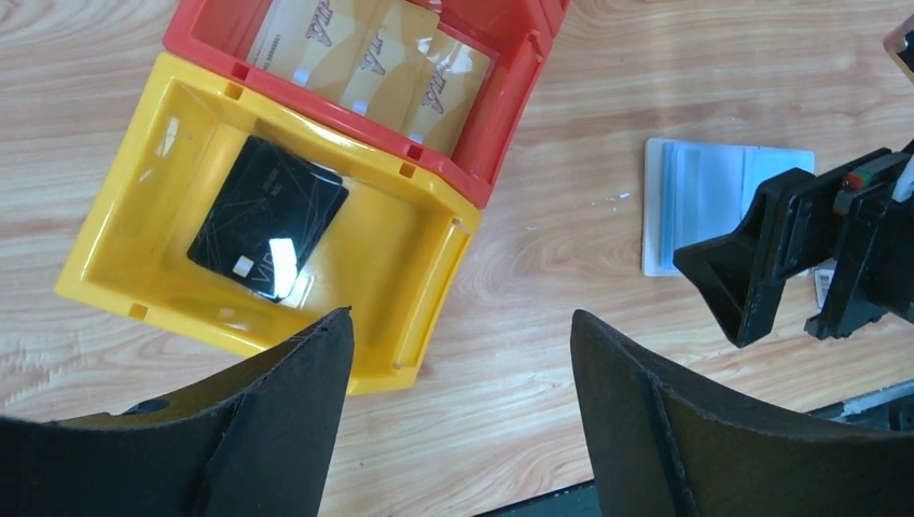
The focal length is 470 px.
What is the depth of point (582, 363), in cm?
13.4
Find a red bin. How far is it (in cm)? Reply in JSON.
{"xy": [509, 27], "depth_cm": 28.9}
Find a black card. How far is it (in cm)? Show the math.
Pixel: (280, 198)
Opposite edges: (219, 194), (316, 245)
Span in the image = √((316 − 219)² + (245 − 194)²) = 110 px
Physical span ≈ 6.5 cm
Distance from the camera = focal length × physical span / span in the image = 470 × 6.5 / 110 = 27.8 cm
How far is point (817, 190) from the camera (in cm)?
19.4
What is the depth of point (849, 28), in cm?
39.2
